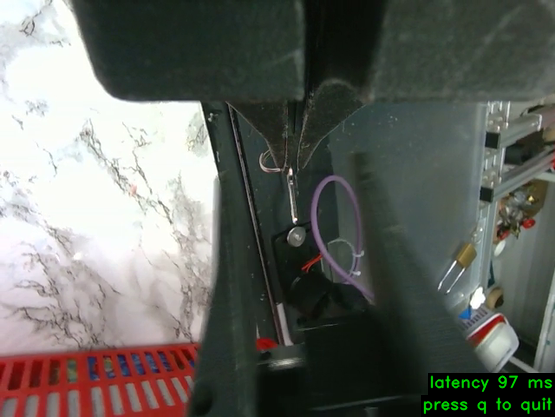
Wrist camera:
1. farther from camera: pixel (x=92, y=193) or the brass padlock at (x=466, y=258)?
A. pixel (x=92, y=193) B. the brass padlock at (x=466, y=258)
B
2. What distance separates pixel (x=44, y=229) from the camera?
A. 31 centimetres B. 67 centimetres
A
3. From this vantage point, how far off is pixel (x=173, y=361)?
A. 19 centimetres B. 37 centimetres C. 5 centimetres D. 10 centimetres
B
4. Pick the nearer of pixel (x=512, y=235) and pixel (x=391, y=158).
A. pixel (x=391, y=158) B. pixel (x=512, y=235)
A
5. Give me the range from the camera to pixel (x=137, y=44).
3 centimetres.
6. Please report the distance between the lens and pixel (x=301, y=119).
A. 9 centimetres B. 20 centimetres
A
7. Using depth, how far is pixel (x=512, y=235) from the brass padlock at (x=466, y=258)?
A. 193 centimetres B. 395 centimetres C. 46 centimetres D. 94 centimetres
A
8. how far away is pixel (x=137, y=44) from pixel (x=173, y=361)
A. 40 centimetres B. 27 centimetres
A
